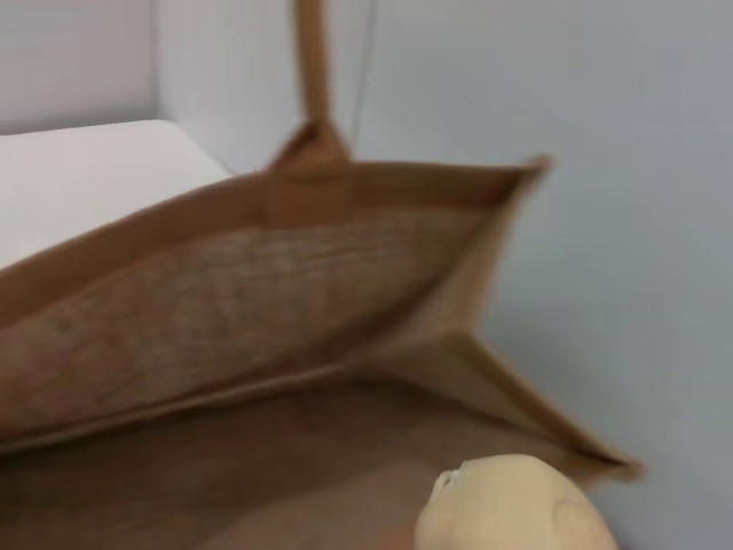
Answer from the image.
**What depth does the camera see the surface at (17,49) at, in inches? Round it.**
29 inches, roughly.

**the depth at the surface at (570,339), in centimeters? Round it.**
That's 45 centimeters.

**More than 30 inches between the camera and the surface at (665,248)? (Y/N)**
N.

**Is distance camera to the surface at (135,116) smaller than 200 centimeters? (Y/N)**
Y.

